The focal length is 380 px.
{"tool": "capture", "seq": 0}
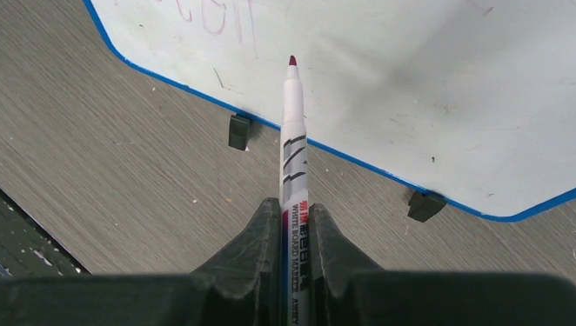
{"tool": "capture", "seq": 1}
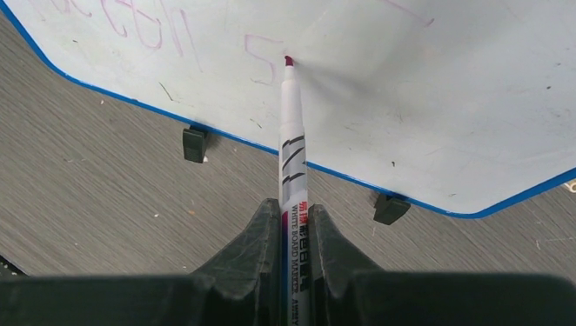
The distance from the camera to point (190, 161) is 28.8 centimetres.
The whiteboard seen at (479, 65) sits 12.9 centimetres from the camera.
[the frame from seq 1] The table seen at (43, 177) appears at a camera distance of 30.5 centimetres.
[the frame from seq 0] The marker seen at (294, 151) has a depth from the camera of 13.9 centimetres.
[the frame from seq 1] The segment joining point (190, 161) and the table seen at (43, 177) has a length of 12.2 centimetres.
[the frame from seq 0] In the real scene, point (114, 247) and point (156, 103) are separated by 13.8 centimetres, point to point.
